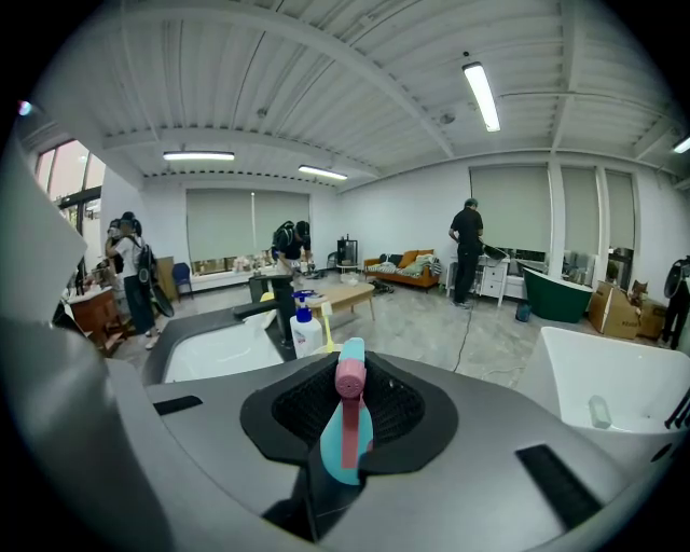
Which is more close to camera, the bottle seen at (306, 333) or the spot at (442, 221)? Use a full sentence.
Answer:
The nearer to the camera, of the bottle seen at (306, 333) and the spot at (442, 221), is the bottle seen at (306, 333).
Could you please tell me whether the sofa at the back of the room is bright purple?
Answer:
No, it is orange.
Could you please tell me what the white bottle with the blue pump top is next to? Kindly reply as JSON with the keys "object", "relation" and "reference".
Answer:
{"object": "white bottle with blue pump top", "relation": "next to", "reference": "white sink basin"}
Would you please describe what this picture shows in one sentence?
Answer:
A wide fisheye view shows a gripper with a pink and light blue object at its center, in a bright white room where several people are standing among furniture, basins and tubs.
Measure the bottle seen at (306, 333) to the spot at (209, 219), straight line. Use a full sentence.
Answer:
distance from the bottle seen at (306, 333) to the spot at (209, 219) is roughly 15.3 feet
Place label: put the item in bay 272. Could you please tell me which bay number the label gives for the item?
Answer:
Bay 272.
